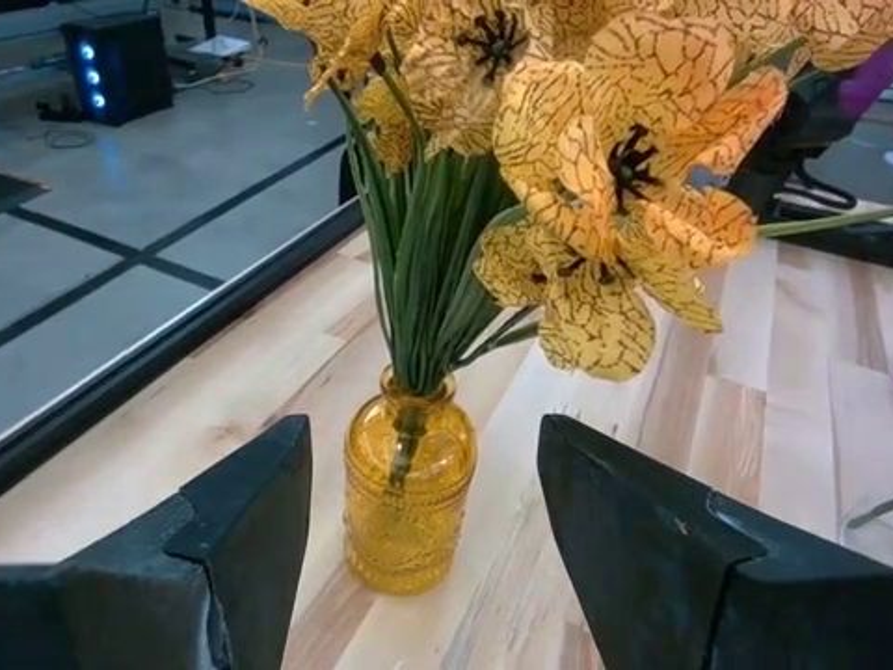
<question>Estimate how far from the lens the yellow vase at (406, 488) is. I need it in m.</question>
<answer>0.268</answer>
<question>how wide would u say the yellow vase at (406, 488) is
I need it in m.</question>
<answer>0.056</answer>
